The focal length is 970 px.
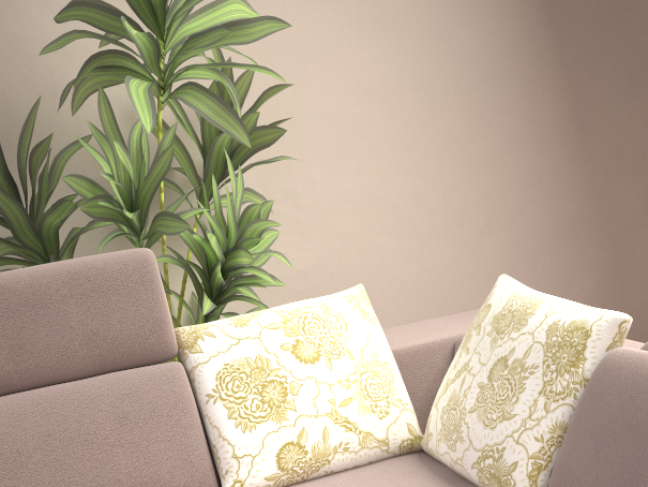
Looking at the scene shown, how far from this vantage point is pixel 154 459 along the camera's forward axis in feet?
6.99

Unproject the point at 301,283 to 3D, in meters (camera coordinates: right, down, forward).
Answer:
(-0.08, 0.14, 3.39)

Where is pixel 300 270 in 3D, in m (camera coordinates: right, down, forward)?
(-0.08, 0.09, 3.39)

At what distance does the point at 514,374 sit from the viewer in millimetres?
1996

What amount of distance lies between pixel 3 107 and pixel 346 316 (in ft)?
4.29

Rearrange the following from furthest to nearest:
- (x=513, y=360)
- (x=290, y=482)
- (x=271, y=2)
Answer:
(x=271, y=2) > (x=290, y=482) > (x=513, y=360)

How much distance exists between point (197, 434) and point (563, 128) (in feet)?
6.79

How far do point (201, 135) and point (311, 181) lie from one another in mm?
553

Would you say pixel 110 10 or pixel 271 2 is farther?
pixel 271 2

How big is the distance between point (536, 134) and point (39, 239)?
1.84 meters

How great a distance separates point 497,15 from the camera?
3.58m

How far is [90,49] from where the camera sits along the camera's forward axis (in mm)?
3116

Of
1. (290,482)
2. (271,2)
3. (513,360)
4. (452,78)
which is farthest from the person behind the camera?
(452,78)

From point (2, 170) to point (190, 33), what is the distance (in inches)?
23.1

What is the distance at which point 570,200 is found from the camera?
3742 mm

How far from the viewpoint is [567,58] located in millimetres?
3691

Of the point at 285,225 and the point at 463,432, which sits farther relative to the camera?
the point at 285,225

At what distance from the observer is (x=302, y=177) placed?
337 cm

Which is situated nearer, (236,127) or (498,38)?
(236,127)

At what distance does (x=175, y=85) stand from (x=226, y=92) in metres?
0.33

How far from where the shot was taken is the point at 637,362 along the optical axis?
1.77 metres

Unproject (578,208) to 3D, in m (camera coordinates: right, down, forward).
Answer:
(0.94, -0.12, 3.76)

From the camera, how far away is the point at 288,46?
131 inches
